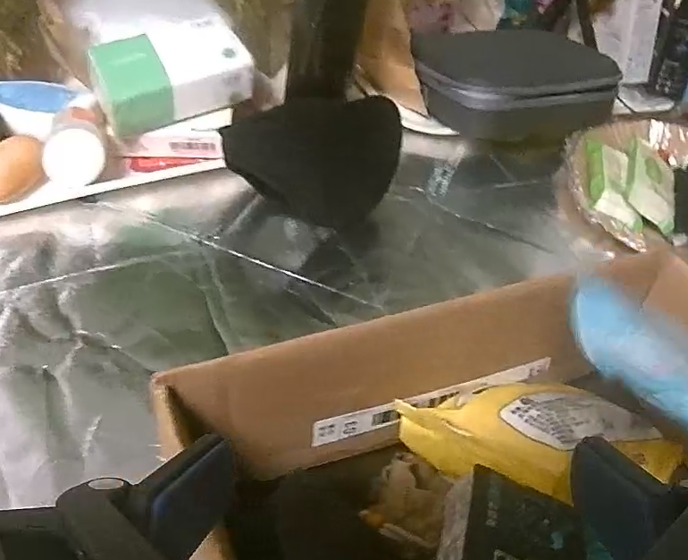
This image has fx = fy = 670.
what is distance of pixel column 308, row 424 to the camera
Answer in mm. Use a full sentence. The range from the camera to pixel column 308, row 424 is 276 millimetres.
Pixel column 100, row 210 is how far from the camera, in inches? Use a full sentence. Pixel column 100, row 210 sits 21.1 inches from the camera.
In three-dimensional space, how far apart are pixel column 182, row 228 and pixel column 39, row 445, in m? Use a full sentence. Pixel column 39, row 445 lies at a distance from pixel column 182, row 228 of about 0.219 metres.
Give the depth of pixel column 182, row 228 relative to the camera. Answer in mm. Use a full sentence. Measured from the camera, pixel column 182, row 228 is 531 millimetres away.
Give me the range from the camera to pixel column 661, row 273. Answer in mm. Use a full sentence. Pixel column 661, row 273 appears at a camera distance of 318 millimetres.
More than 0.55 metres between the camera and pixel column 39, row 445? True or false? False.
